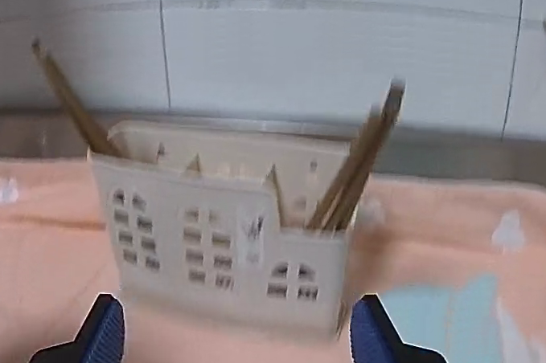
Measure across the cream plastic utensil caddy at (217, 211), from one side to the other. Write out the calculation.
Physical size ≈ 14.3 cm
Edges: (206, 314), (227, 131)
Apparent size = sqrt((227 - 206)^2 + (314 - 131)^2) = 184 px
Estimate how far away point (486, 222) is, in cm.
42.7
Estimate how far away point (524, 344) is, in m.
0.342
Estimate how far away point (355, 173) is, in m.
0.254
